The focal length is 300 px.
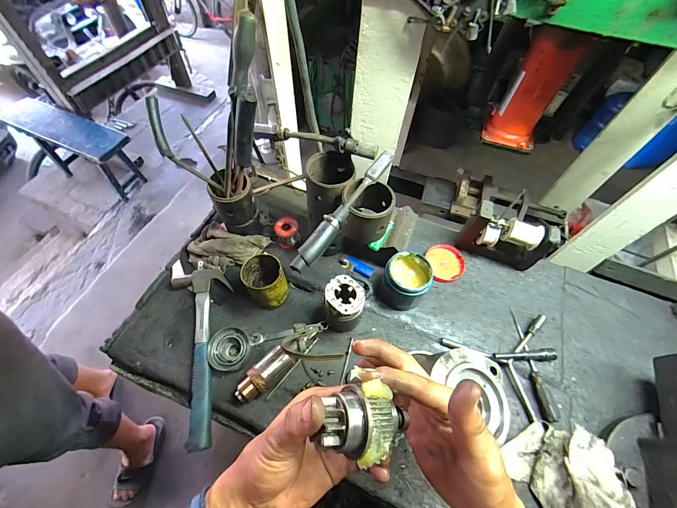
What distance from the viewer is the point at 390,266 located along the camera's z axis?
0.585 meters

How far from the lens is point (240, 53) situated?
1.451 ft

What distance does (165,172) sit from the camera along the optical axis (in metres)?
2.398

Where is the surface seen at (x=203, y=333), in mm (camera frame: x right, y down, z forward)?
(-266, 156, 593)

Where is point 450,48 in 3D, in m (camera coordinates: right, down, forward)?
(0.786, -1.445, 2.120)

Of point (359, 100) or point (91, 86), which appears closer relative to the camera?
point (359, 100)

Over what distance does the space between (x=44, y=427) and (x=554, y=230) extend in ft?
4.199

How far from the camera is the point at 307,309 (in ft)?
2.094

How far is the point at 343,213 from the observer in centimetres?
47.0

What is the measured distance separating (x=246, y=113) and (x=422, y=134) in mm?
2184

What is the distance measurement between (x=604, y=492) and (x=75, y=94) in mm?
3042

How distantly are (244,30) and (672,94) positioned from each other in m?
1.025

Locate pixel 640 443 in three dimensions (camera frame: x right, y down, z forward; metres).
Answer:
(0.507, 0.319, 0.506)

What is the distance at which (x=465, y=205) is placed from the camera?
3.225 feet

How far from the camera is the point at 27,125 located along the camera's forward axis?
1953mm

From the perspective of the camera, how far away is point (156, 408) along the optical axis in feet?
4.168

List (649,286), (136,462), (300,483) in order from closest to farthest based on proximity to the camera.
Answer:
(300,483), (649,286), (136,462)

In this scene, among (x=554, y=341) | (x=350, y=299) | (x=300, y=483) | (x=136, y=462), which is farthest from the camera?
(x=136, y=462)

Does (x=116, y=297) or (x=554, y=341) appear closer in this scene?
(x=554, y=341)

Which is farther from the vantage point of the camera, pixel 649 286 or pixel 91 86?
pixel 91 86

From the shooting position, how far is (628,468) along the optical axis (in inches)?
18.89

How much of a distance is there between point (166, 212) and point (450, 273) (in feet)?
5.817

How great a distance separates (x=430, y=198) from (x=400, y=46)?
537 mm
